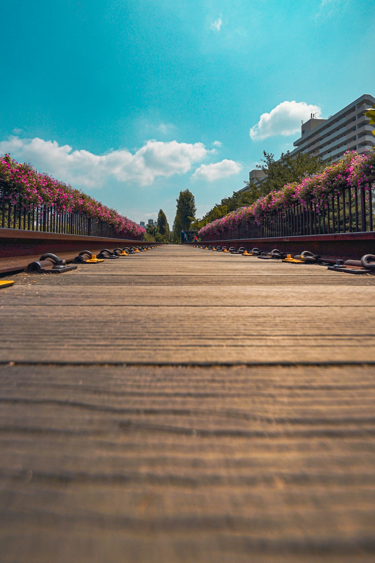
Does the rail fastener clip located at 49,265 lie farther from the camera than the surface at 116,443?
yes
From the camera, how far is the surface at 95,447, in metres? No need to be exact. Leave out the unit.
0.79
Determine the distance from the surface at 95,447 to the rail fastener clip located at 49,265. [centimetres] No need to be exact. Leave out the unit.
70
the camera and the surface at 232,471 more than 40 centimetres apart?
yes
